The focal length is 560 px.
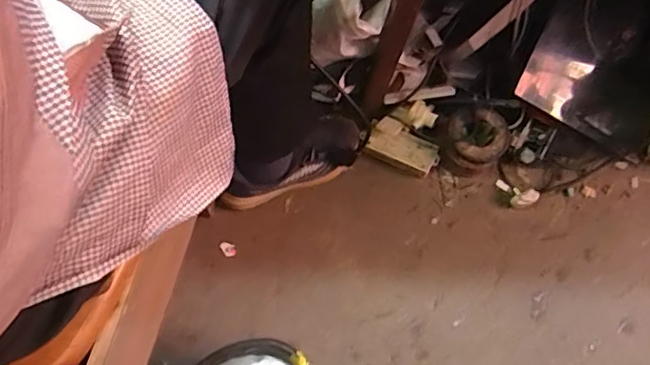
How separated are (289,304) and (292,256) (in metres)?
0.086

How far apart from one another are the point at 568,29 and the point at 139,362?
93.5cm

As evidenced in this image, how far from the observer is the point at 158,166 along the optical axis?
517 millimetres

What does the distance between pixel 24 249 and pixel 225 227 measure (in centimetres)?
71.7

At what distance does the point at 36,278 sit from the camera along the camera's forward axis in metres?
0.332

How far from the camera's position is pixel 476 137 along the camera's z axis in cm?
108.0

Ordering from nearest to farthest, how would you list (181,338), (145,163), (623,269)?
1. (145,163)
2. (181,338)
3. (623,269)

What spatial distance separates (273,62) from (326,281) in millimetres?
455

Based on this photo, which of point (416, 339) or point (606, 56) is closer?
point (416, 339)

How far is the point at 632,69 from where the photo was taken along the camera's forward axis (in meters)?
1.090

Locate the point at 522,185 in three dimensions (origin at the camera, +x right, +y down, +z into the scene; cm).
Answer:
(38.0, 0.7, 110.8)

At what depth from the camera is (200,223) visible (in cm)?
103.4

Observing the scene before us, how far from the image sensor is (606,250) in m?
1.080

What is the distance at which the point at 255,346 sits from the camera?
81.4 centimetres

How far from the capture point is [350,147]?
42.06 inches

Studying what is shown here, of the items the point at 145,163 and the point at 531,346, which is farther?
the point at 531,346

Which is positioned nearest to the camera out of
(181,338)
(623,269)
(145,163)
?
(145,163)

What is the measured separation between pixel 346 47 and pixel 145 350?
55.2 centimetres

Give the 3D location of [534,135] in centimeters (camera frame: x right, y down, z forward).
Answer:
(39.7, -8.9, 110.0)

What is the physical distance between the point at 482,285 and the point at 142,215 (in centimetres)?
71.3

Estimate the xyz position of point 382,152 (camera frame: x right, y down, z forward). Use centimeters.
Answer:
(10.9, -5.8, 108.2)

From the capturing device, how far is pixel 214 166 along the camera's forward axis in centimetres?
59.6
